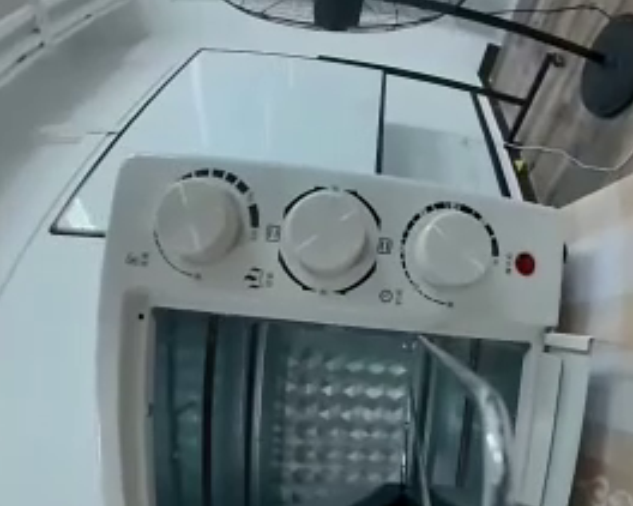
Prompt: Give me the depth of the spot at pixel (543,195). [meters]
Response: 1.412 m

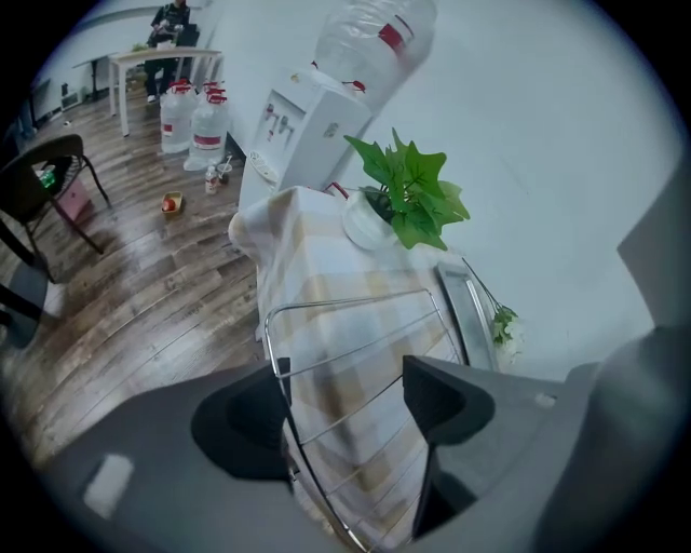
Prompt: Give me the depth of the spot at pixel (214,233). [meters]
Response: 0.738 m

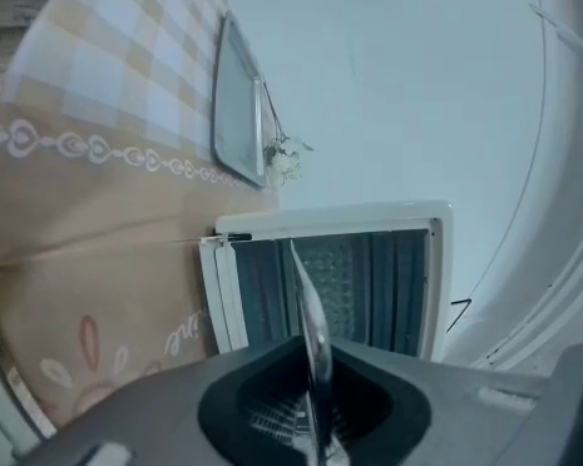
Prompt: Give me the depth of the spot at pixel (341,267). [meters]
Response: 0.420 m

